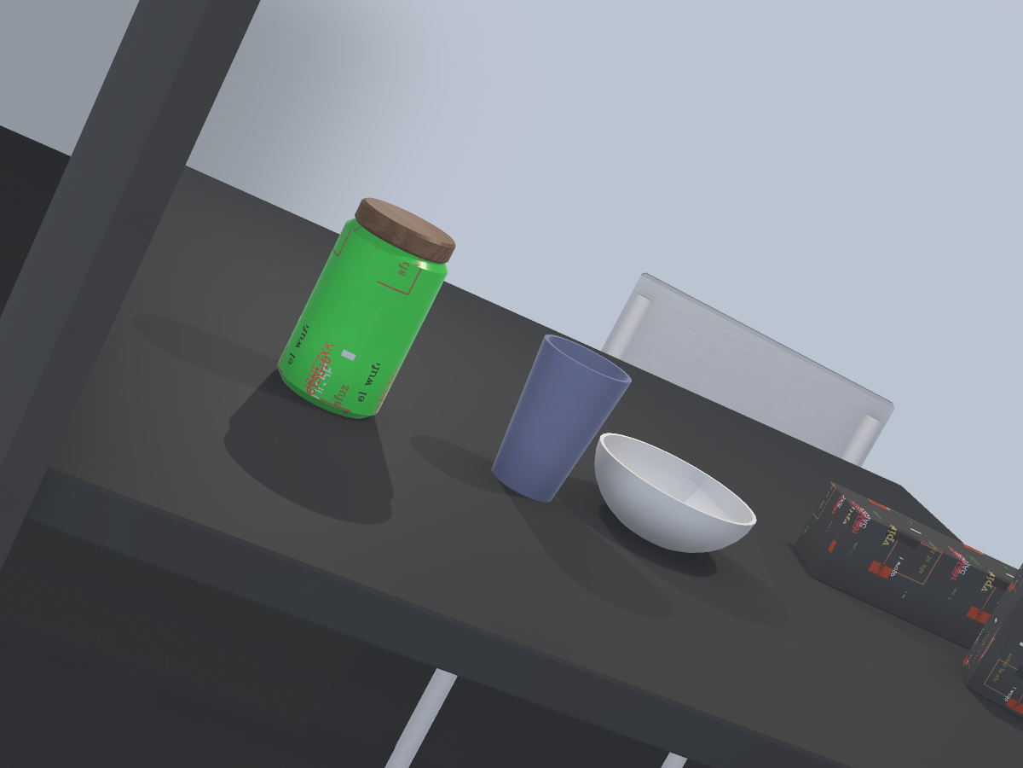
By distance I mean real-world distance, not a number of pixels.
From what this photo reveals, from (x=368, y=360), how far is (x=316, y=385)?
0.126 ft

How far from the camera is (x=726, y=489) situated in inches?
48.87

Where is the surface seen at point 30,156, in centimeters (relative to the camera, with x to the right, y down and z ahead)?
(-148.7, -70.2, 502.2)

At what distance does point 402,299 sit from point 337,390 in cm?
7.5

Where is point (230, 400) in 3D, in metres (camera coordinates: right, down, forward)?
(-0.176, 0.010, 1.017)

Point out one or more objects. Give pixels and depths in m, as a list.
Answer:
- cup (557,416): 1.114 m
- jar (366,309): 1.073 m

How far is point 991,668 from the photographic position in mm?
1221

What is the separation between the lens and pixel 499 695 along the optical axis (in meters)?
2.962

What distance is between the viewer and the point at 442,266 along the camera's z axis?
1.092m

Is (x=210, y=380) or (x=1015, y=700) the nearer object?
(x=210, y=380)

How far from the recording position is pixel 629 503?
1.151m

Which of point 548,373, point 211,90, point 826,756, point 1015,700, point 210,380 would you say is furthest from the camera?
point 1015,700

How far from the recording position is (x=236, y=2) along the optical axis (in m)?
0.724

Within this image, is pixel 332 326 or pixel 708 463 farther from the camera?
pixel 708 463

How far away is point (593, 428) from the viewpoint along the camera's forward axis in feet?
3.698

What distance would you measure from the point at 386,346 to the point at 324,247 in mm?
520

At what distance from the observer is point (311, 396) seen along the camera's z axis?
3.569 feet

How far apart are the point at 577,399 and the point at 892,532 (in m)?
0.343
